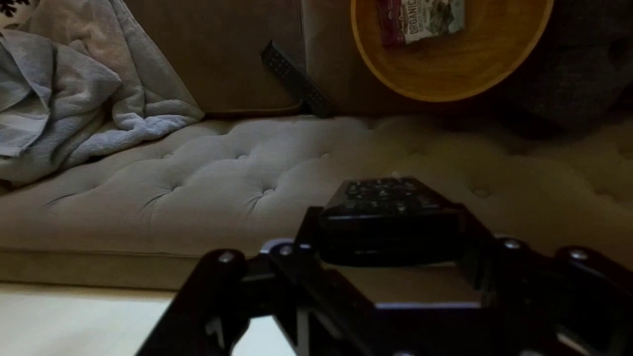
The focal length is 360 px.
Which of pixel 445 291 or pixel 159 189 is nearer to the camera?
pixel 445 291

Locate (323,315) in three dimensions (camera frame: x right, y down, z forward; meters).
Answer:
(0.001, 0.033, 0.088)

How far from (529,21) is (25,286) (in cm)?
95.3

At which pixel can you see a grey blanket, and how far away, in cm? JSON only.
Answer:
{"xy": [89, 89], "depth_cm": 72.7}

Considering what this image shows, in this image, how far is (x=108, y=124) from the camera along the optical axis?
2.530 ft

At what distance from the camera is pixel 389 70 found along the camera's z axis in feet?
2.085

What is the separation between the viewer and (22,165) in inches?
24.81

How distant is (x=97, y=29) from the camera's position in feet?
2.442

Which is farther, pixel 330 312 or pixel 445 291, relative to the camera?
pixel 445 291

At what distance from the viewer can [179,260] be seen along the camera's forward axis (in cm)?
57.3

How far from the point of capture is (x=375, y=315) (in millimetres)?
84

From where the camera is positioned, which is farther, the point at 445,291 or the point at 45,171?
the point at 45,171

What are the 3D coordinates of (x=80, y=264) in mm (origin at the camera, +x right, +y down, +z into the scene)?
(-404, 142, 616)

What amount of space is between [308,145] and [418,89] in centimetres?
22.0

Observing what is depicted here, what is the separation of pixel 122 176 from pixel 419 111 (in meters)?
0.576

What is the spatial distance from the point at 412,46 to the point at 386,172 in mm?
240

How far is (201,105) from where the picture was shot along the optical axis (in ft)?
2.681

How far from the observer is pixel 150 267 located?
0.591m
